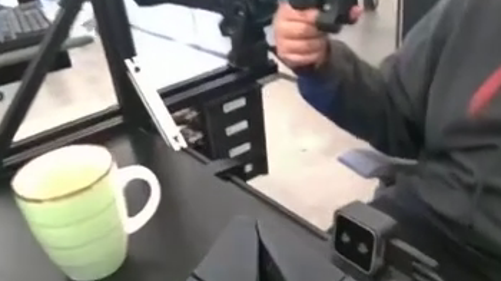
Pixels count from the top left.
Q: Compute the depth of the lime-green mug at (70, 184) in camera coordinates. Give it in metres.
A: 0.390
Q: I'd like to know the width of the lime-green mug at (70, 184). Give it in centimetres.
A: 11.0
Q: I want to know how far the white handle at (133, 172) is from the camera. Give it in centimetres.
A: 41.8
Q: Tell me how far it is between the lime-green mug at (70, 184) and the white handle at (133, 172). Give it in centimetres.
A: 5.6
